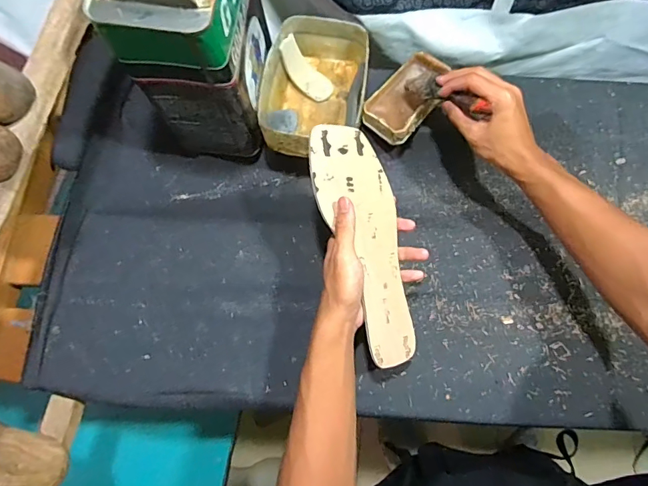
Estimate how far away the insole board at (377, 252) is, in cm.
45.9
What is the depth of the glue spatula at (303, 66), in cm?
60.3
